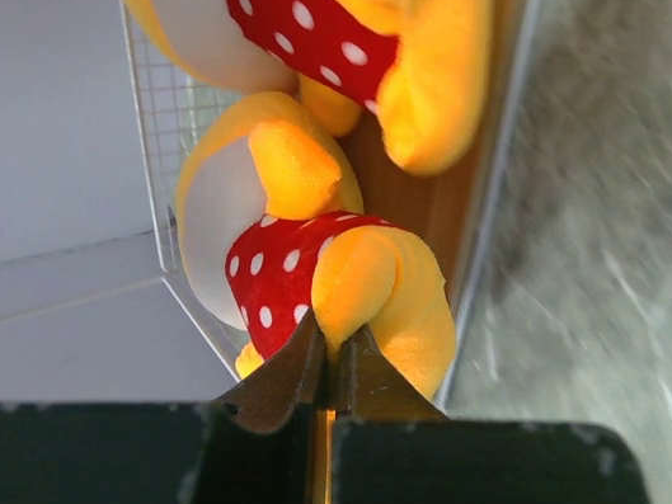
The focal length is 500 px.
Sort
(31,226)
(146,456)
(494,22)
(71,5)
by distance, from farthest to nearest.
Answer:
(31,226), (71,5), (494,22), (146,456)

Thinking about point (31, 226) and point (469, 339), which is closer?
point (469, 339)

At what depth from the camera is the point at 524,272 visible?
0.660ft

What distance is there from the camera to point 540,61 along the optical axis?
17.3cm

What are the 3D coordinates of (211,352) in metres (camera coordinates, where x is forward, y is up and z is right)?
(0.551, -0.110, -0.136)

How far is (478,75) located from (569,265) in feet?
0.266

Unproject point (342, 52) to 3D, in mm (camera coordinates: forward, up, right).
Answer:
(162, 65, 2)

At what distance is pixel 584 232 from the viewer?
175 mm

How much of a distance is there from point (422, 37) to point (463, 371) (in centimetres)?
16.5

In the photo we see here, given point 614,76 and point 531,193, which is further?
point 531,193

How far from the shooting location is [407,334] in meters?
0.138

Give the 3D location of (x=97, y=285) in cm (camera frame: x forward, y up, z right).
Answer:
(55.2, -3.6, -25.9)

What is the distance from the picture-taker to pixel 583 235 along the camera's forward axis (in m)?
0.176

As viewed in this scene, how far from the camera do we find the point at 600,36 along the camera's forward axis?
0.154m

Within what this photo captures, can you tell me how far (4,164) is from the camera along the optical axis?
0.441m

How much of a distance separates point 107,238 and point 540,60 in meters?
0.534

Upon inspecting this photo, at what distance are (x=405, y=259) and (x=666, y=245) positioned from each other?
3.49 inches

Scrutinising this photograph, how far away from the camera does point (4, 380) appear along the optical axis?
1.547 feet

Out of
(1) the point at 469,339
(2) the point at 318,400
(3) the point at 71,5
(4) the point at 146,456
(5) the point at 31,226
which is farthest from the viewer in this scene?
(5) the point at 31,226

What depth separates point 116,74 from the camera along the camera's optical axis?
1.400ft

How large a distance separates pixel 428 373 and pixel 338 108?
131 millimetres

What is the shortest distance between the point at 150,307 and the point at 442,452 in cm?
56.8

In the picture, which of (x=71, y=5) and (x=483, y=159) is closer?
(x=483, y=159)
